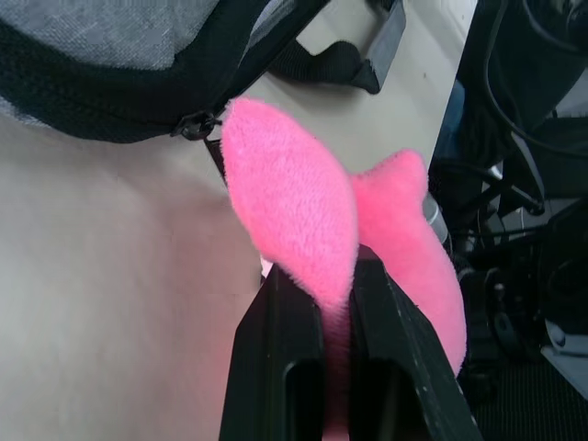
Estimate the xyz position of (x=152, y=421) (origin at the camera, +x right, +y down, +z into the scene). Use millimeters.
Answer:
(-40, 57, 100)

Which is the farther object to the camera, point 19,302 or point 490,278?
point 490,278

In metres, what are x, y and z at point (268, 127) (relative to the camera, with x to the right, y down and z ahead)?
(-0.005, -0.019, 0.074)

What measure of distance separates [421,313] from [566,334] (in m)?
0.231

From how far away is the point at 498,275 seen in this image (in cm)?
28.5

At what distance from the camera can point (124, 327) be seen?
0.339ft

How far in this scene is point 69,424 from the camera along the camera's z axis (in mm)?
90

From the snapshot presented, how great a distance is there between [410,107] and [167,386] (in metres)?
0.207

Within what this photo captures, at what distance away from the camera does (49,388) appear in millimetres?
90

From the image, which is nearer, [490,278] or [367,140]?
[367,140]

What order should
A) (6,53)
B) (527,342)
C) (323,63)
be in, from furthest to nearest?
1. (527,342)
2. (323,63)
3. (6,53)

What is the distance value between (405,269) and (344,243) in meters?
0.037

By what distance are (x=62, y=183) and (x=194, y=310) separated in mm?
55

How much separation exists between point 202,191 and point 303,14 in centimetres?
9.1

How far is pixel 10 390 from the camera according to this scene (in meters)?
0.086

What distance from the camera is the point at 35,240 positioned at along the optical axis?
0.098 m

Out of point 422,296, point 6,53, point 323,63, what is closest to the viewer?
point 6,53

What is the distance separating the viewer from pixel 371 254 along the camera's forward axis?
7.5 centimetres

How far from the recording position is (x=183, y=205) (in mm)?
122

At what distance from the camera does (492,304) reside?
27.1 cm

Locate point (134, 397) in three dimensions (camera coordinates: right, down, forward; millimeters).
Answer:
(-45, 50, 100)

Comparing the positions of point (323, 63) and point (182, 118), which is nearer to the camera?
point (182, 118)

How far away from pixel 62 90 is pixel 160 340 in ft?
0.236
